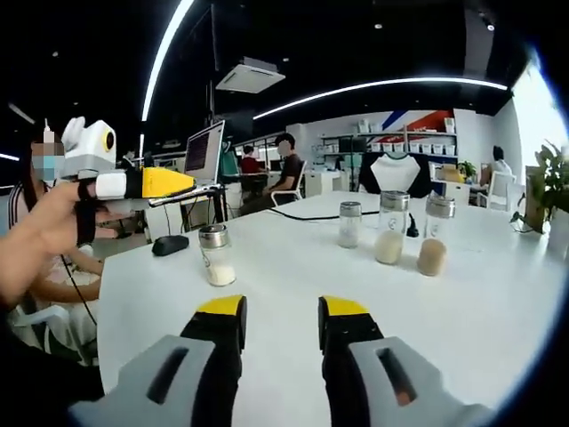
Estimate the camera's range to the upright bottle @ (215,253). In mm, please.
250mm.
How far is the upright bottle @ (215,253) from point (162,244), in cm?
23.5cm.
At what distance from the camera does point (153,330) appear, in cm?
15.8cm.
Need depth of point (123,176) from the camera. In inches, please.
4.9in.
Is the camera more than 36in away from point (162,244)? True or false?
False.
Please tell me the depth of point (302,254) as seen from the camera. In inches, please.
14.4in.
